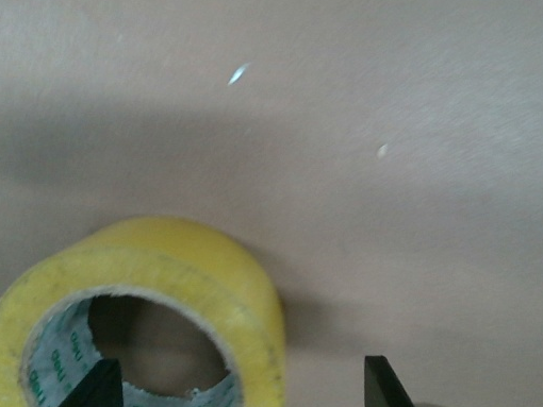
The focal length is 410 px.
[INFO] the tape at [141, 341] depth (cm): 18.9
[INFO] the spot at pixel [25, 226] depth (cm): 18.2
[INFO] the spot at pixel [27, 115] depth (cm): 17.3
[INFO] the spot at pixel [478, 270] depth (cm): 17.7
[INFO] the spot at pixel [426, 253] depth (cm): 17.7
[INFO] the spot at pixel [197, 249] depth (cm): 15.0
